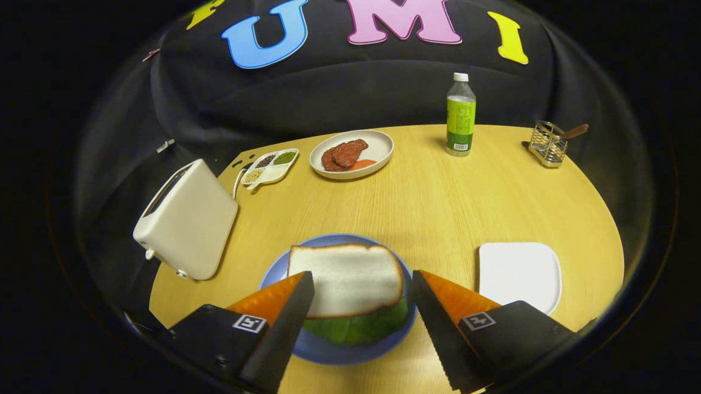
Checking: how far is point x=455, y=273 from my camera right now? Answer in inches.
Its depth is about 8.5 inches.
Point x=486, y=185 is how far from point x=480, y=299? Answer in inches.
Around 12.2 inches, point to point.
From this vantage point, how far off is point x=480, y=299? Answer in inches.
That's 3.3 inches.
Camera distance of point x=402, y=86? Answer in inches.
That's 19.9 inches.
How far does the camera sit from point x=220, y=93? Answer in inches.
Maybe 21.0 inches.
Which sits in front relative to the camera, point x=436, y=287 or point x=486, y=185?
Point x=436, y=287 is closer to the camera.
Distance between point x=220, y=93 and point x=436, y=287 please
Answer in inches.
34.7 inches or so.
